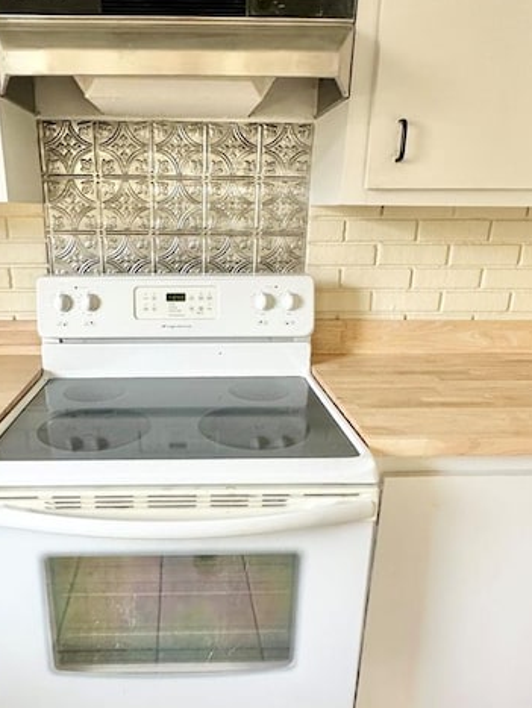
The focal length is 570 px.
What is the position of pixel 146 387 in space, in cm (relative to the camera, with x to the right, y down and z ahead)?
(-32, 9, 145)

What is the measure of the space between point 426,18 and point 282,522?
3.54 ft

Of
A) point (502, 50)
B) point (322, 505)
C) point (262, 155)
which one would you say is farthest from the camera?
point (262, 155)

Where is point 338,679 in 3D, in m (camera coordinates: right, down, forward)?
(0.15, 0.69, 1.19)

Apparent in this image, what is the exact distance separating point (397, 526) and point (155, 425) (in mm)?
563

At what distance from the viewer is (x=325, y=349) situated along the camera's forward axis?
5.64 ft

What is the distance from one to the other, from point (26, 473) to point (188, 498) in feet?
1.00

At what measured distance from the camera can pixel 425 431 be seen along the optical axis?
3.99 feet

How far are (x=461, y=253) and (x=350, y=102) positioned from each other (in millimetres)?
625

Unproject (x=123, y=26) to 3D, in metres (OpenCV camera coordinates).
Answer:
(-0.29, -0.65, 1.12)

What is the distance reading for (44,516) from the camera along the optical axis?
0.98 m

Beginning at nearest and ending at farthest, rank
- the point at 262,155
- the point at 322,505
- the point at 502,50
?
the point at 322,505 < the point at 502,50 < the point at 262,155

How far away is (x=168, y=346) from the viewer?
150cm

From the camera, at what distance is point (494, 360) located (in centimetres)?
173

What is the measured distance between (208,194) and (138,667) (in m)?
1.18

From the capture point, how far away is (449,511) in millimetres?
1235

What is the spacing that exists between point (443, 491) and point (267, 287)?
2.17ft

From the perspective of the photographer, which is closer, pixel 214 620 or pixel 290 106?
pixel 214 620

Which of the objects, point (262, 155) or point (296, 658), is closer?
point (296, 658)

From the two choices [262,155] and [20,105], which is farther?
[262,155]

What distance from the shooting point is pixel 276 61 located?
3.73 feet

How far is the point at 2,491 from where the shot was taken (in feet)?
3.24

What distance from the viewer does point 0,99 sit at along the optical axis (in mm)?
1202
